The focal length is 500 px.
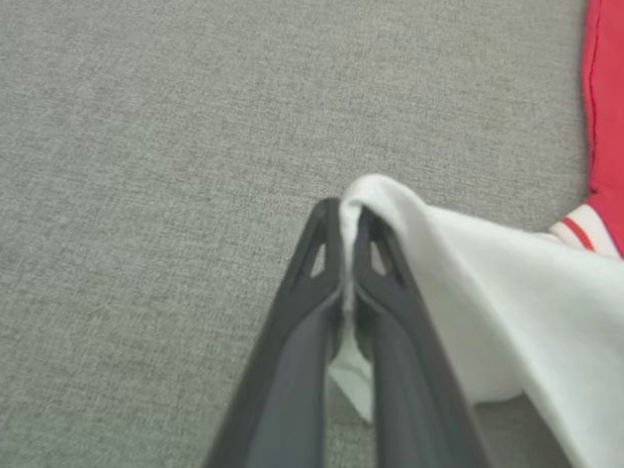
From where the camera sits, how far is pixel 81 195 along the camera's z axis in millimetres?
167

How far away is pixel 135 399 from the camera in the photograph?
13.7 cm

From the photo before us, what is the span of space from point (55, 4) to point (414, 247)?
22.7cm

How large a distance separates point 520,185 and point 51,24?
21.7 cm

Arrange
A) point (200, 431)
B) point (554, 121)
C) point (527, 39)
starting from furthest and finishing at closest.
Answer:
point (527, 39)
point (554, 121)
point (200, 431)

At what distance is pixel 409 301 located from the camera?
3.04 inches

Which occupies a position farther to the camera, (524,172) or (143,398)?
(524,172)

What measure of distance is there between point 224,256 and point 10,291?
6.3cm

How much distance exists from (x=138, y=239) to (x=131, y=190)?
20 millimetres

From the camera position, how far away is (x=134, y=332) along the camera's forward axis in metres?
0.145

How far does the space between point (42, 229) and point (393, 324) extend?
0.132 meters

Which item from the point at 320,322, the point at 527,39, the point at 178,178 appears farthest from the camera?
the point at 527,39

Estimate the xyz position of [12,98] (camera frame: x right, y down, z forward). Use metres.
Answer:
(-0.119, -0.054, 0.191)

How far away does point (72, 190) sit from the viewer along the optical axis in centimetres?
16.9

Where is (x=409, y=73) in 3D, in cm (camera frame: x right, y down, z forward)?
(4.3, -7.1, 20.8)

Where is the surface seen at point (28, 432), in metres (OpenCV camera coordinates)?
(-0.072, 0.051, 0.132)

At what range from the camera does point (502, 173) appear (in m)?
0.179

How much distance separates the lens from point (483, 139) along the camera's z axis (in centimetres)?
18.8

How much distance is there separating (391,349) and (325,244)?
26 mm

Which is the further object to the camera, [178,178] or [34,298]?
[178,178]

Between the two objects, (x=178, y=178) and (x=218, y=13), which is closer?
(x=178, y=178)

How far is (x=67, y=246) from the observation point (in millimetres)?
158

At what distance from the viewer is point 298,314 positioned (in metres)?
0.076
